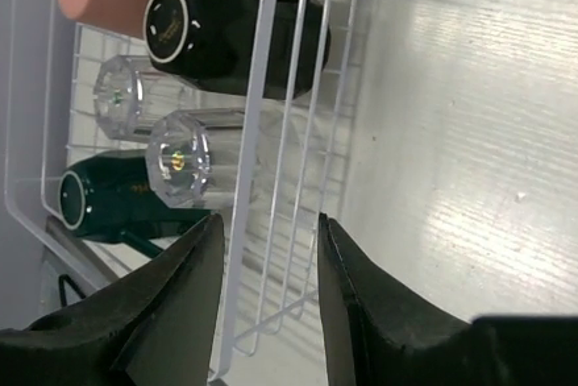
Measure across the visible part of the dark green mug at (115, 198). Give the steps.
Physical span ≈ 8.8 cm
Edges: (77, 162), (156, 238)
Apparent span = √((156 − 77)² + (238 − 162)²) = 110 px
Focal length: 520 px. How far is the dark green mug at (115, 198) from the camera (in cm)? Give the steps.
Depth = focal length × physical span ÷ apparent span = 520 × 8.8 ÷ 110 = 41.6 cm
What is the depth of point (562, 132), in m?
0.28
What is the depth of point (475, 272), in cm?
32.4
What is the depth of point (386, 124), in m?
0.37
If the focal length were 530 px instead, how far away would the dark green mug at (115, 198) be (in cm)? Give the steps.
Depth = focal length × physical span ÷ apparent span = 530 × 8.8 ÷ 110 = 42.4 cm
